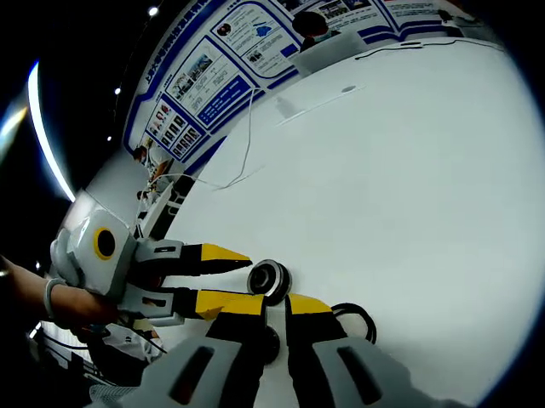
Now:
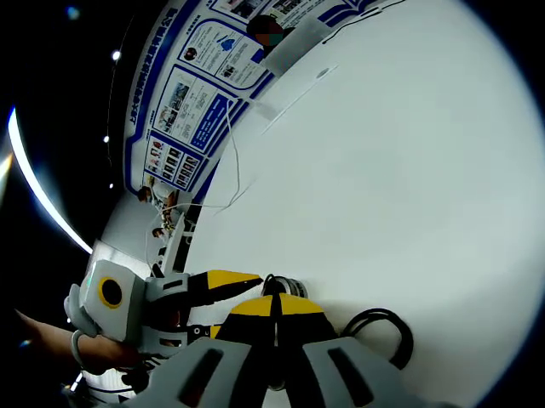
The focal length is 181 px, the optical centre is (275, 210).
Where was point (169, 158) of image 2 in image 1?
[172, 125]
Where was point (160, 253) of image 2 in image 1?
[139, 217]
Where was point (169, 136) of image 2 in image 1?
[179, 104]
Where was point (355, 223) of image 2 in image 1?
[346, 231]
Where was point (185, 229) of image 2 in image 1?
[170, 199]
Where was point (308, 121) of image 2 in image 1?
[324, 130]
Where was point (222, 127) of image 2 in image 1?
[233, 108]
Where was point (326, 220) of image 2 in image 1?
[321, 222]
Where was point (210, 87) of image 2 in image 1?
[233, 67]
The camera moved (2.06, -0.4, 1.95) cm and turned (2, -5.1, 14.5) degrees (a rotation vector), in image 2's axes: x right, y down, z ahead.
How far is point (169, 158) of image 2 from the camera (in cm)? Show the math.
Match in image 1: (172, 125)
Lens distortion: too large to triangulate
Depth by eye ≈ 267.9 cm
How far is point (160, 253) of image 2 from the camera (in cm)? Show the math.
Match in image 1: (139, 217)
Lens distortion: too large to triangulate
Depth by eye ≈ 281.1 cm
